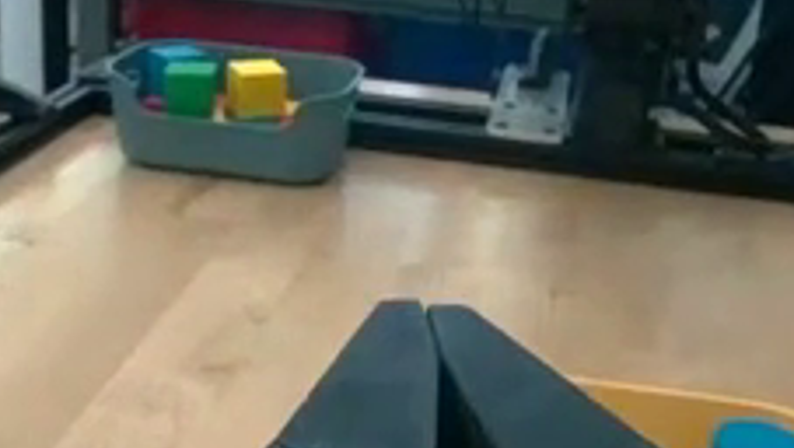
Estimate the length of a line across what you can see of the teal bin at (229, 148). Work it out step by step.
Actual size ≈ 14.4 cm
Edge pixels: (113, 98), (346, 123)
Size in pixels = √((346 - 113)² + (123 - 98)²) = 234 px
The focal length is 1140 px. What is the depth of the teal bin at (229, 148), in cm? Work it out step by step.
Depth = focal length · actual size / size in pixels = 1140 · 14.4 / 234 = 70.2 cm
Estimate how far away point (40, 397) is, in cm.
44.7
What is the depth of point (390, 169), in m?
0.716
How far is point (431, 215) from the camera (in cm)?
64.9
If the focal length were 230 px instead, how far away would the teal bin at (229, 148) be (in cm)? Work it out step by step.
Depth = focal length · actual size / size in pixels = 230 · 14.4 / 234 = 14.2 cm
